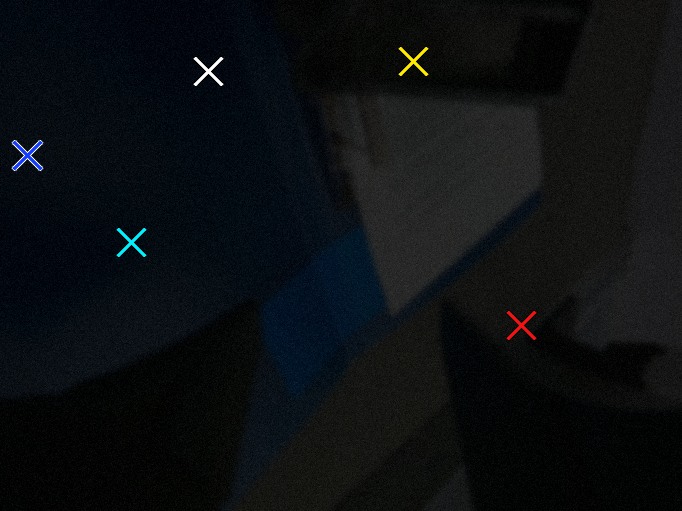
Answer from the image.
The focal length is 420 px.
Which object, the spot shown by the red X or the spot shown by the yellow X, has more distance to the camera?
the spot shown by the red X
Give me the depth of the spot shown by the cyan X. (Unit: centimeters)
17.8 centimeters
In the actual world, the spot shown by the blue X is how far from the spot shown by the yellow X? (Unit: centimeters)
13.8 centimeters
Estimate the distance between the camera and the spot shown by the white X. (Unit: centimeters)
17.8 centimeters
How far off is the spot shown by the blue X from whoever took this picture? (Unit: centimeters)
14.6 centimeters
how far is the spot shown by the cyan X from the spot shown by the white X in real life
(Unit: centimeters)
8.0 centimeters
